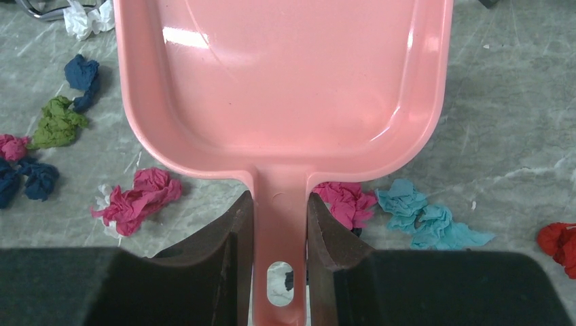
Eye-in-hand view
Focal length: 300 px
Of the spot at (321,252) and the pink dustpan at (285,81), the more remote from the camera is the pink dustpan at (285,81).
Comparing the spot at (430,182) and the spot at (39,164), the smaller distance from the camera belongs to the spot at (430,182).
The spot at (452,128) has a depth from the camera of 27.6 cm.
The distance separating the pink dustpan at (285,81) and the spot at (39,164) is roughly 33.9 cm.
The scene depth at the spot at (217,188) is 30.1 cm.
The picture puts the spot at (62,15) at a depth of 35.0 cm.
